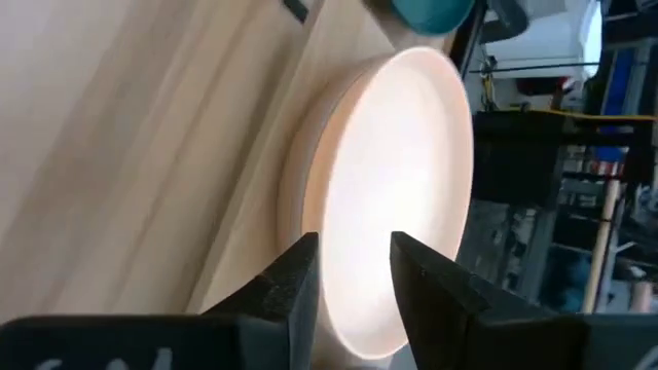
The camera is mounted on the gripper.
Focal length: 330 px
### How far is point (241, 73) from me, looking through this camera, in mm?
I'd say 197 millimeters.

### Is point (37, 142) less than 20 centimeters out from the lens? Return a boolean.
true

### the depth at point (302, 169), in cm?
Around 16 centimeters.

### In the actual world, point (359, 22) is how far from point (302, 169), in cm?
Just about 10 centimeters.

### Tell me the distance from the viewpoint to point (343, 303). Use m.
Around 0.20 meters.

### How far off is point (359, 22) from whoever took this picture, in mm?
Somewhere near 196 millimeters.

